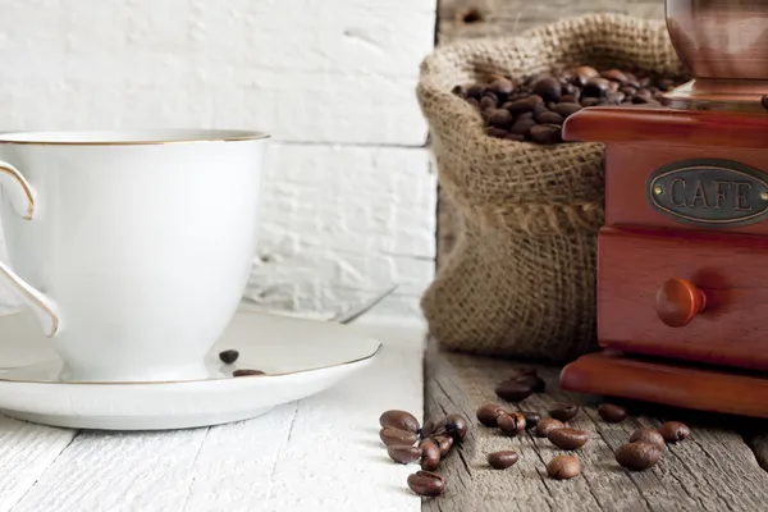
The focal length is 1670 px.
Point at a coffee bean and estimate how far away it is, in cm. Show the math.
Pixel: (638, 455)
Opposite edges: (616, 457), (661, 453)
Span in the image = √((661 − 616)² + (457 − 453)²) = 45 px
Real span ≈ 1.4 cm
Distance from the camera = focal length × real span / span in the image = 1670 × 1.4 / 45 = 52.0 cm
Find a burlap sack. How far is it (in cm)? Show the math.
Pixel: (525, 193)
Opposite edges: (497, 352), (553, 24)
Span in the image = √((553 − 497)² + (352 − 24)²) = 333 px
Real span ≈ 12.4 cm
Distance from the camera = focal length × real span / span in the image = 1670 × 12.4 / 333 = 62.2 cm
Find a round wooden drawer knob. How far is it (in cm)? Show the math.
Pixel: (679, 302)
Opposite edges: (659, 315), (699, 289)
Span in the image = √((699 − 659)² + (315 − 289)²) = 48 px
Real span ≈ 1.5 cm
Distance from the camera = focal length × real span / span in the image = 1670 × 1.5 / 48 = 52.2 cm
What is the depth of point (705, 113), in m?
0.538
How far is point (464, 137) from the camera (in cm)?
60.6
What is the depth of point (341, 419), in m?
0.562
